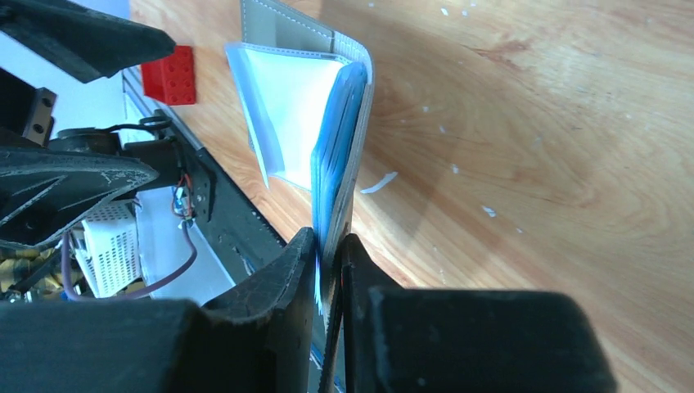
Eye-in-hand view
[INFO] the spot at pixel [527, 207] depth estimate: 153 millimetres
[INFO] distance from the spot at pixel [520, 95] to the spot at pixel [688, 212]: 69 millimetres
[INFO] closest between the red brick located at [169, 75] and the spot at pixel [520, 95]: the spot at pixel [520, 95]
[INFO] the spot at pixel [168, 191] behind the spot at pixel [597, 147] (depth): 440 millimetres
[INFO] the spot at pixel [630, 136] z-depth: 122 millimetres
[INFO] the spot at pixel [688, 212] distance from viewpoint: 115 millimetres
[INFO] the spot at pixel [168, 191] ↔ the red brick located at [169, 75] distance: 244 millimetres
